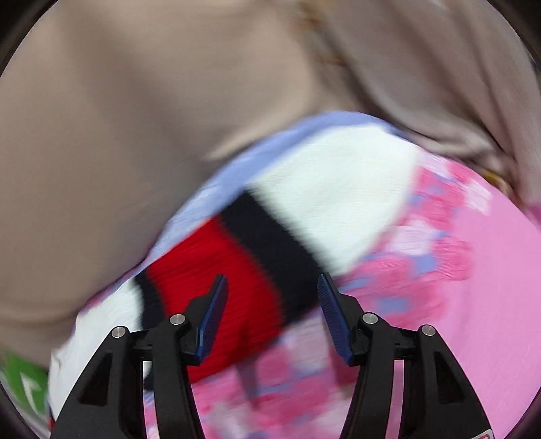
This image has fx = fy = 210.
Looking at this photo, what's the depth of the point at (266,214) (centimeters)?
19.3 cm
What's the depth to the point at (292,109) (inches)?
9.6 in
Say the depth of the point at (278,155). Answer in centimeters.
21.5 cm
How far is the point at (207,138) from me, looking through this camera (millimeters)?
231 mm
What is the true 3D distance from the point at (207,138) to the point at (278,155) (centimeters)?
9.1 cm
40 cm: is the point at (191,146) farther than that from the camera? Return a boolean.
false
